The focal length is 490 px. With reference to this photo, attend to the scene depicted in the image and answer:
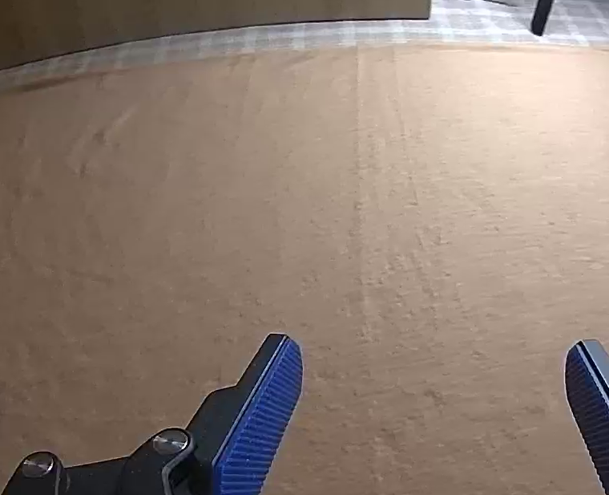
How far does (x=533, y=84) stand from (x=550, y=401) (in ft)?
0.915

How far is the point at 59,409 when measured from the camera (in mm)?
277

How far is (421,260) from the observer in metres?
0.302

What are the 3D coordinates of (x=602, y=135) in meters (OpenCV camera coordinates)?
(0.238, -0.090, 0.341)

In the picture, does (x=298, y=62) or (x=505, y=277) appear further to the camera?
(x=298, y=62)

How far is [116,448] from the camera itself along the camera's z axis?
260 mm

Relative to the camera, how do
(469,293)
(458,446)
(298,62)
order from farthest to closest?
(298,62) > (469,293) > (458,446)

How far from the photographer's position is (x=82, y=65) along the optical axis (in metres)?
0.477

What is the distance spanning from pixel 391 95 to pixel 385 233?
0.453 ft

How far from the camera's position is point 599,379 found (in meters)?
0.084

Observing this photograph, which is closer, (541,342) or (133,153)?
(541,342)

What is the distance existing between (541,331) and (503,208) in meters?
0.092

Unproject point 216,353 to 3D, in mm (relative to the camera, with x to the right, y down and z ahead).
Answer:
(-54, 62, 286)

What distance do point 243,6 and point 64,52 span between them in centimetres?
22.5

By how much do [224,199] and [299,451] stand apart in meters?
0.179

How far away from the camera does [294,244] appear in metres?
0.321

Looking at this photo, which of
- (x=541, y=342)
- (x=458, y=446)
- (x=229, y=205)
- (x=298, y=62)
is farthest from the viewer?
(x=298, y=62)

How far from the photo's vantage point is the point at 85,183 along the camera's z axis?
376mm

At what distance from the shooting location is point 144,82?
0.439 m

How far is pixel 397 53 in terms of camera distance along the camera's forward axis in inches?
16.51

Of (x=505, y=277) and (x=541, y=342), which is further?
(x=505, y=277)

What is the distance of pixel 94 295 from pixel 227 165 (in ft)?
0.447

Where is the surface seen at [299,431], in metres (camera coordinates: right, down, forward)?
(-0.007, 0.098, 0.256)
